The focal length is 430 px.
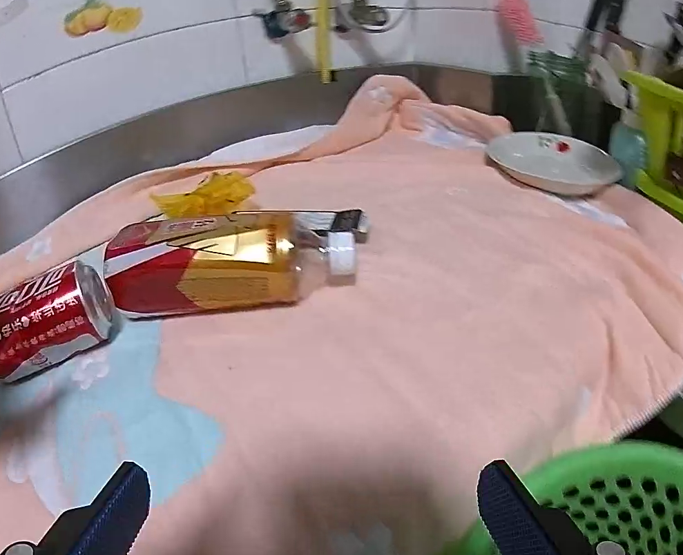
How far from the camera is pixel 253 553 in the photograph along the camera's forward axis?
15.9 centimetres

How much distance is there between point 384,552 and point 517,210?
0.359m

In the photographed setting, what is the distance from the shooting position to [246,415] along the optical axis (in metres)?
0.227

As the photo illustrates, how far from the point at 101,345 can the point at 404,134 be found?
0.561 metres

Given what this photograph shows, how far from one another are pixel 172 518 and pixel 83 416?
107mm

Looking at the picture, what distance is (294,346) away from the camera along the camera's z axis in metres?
0.273

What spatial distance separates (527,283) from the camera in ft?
1.018

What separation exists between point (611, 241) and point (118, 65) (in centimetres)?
59.7

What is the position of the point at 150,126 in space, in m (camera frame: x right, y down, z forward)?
(-0.244, -0.208, 0.498)

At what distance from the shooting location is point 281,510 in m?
0.177

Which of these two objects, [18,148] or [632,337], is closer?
[632,337]

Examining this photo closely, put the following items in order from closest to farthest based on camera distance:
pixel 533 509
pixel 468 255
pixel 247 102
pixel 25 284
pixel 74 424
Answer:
pixel 533 509 → pixel 74 424 → pixel 25 284 → pixel 468 255 → pixel 247 102

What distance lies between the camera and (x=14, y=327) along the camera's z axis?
233 millimetres

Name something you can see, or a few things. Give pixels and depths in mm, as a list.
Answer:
- can [46,324]: 243 mm
- green basket [623,452]: 221 mm
- white plate [554,166]: 516 mm

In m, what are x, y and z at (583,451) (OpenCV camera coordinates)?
(0.159, 0.104, 0.225)

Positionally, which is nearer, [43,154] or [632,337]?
[632,337]

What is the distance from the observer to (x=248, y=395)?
239 mm

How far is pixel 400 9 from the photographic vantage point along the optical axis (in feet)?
2.066
